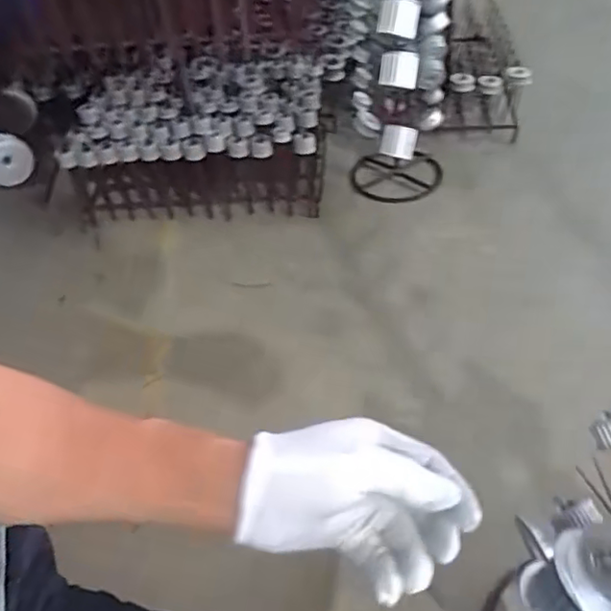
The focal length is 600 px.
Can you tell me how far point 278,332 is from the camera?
1054mm

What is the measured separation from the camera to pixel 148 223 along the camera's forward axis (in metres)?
1.286

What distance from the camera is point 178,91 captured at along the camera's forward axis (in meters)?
1.284

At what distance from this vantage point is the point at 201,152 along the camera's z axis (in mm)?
1141

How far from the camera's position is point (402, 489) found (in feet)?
1.062

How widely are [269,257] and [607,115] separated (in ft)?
2.949

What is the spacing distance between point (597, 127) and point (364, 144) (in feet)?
1.808

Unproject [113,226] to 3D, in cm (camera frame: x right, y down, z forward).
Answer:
(-39.4, -16.2, 126.1)

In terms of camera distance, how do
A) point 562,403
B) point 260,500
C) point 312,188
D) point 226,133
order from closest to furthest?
point 260,500, point 562,403, point 226,133, point 312,188

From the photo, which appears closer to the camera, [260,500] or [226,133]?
[260,500]

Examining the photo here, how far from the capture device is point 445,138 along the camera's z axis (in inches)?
56.74

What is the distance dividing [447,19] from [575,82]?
0.570m

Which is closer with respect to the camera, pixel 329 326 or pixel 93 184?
pixel 329 326

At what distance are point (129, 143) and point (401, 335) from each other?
624 millimetres

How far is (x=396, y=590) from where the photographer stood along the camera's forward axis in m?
0.343

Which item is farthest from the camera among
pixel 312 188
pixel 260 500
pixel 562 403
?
pixel 312 188

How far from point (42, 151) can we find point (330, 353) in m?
0.896

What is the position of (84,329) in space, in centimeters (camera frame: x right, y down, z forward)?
(-41.8, 4.5, 115.6)

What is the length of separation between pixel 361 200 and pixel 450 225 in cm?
21.8

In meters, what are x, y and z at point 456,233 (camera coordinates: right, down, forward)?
(0.296, -0.139, 1.171)

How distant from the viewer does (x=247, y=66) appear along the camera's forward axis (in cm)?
130.0

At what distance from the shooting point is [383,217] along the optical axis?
1245mm

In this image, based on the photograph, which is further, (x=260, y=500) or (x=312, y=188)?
(x=312, y=188)
